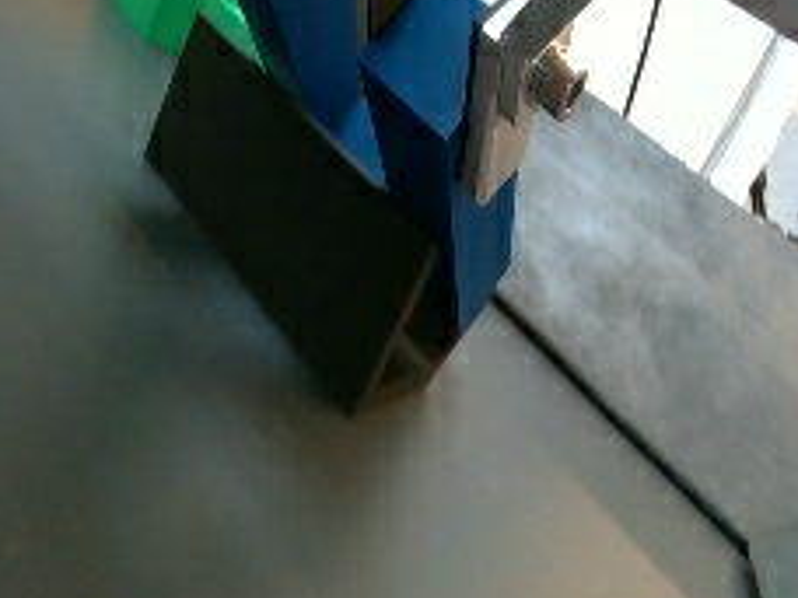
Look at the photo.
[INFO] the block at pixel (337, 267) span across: 54 mm
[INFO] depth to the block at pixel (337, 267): 173 mm
